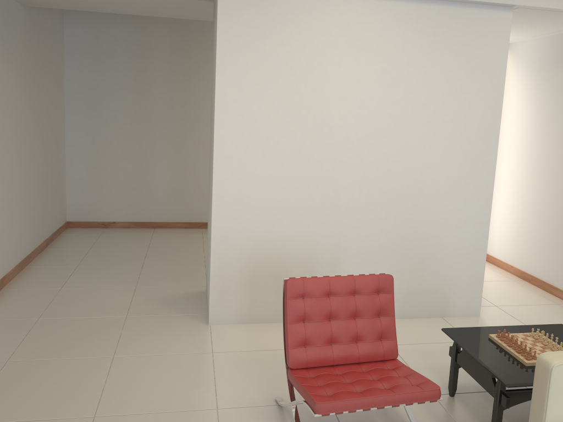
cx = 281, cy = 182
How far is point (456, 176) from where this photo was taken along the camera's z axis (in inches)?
168

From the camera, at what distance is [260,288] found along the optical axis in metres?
4.09

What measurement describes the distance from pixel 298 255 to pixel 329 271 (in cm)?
31

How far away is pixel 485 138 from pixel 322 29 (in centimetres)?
173

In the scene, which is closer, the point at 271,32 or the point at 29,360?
the point at 29,360

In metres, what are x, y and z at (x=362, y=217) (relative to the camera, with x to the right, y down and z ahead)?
(0.69, 0.30, 4.17)

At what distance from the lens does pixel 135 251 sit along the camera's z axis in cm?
606

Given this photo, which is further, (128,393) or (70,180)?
(70,180)

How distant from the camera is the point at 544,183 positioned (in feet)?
17.6

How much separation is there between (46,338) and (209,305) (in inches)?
49.1

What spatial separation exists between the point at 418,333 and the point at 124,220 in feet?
15.4

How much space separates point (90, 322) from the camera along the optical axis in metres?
4.00

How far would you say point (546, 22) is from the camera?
468 cm

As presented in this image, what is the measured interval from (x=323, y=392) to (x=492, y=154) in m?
2.79

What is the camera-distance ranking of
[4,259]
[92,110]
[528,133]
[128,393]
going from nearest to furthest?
1. [128,393]
2. [4,259]
3. [528,133]
4. [92,110]

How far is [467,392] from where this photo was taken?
3.22 m

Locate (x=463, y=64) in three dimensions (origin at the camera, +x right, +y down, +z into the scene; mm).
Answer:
(1542, -1004, 4132)

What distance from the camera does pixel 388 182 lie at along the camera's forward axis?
4.17 meters

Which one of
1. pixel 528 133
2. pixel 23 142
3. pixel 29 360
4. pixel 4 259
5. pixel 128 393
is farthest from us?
pixel 528 133

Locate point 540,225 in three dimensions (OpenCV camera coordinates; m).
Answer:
(2.88, 0.48, 5.40)

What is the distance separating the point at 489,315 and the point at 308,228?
1.96 meters

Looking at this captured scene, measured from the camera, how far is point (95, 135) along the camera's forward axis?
695cm

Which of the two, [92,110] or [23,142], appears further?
[92,110]
